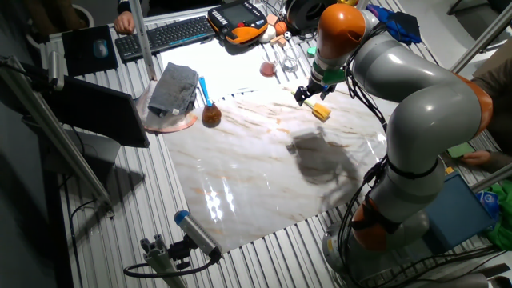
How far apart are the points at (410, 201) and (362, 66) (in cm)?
33.9
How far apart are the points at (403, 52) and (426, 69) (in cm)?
6.5
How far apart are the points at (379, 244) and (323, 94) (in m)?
0.585
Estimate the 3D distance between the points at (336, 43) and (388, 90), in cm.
22.2
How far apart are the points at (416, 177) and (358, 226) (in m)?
0.236
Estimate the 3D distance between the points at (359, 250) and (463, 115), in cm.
46.6
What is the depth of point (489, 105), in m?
0.721
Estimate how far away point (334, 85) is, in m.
1.263
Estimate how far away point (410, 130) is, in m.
0.708
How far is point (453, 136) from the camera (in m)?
0.704
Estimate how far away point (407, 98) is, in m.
0.739
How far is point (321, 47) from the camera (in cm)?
103.9
